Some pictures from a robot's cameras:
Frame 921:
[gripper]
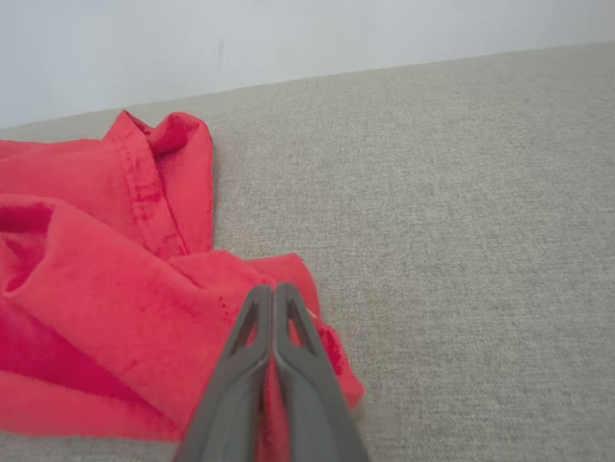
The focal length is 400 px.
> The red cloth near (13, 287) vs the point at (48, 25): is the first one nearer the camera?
Yes
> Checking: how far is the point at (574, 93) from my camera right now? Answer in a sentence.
The photo places the point at (574, 93) at a depth of 26 cm.
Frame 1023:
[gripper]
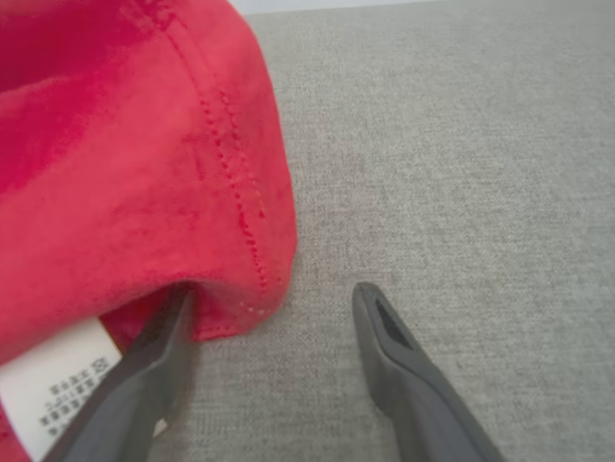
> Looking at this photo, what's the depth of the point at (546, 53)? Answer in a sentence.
Relative to the camera, the point at (546, 53) sits at a depth of 20 cm.
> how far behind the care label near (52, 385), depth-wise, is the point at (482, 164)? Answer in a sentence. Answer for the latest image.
With the care label near (52, 385) set to zero depth, the point at (482, 164) sits at 6 cm.
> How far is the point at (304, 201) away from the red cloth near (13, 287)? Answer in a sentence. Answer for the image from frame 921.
The direct distance between the point at (304, 201) and the red cloth near (13, 287) works out to 13 cm.
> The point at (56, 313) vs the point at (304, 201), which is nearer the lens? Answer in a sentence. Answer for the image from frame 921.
Between the point at (56, 313) and the point at (304, 201), the one more in the foreground is the point at (56, 313).
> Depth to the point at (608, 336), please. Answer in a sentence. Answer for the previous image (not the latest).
Judging by eye, the point at (608, 336) is 13 cm from the camera.
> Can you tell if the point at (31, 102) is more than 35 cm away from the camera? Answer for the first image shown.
Yes
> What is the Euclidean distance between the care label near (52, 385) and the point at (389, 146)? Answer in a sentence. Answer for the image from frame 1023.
The care label near (52, 385) and the point at (389, 146) sit about 13 cm from each other.
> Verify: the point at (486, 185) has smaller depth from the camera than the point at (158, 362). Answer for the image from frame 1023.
No
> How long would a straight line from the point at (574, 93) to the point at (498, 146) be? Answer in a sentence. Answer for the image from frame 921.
As the crow flies, the point at (574, 93) to the point at (498, 146) is 9 cm.
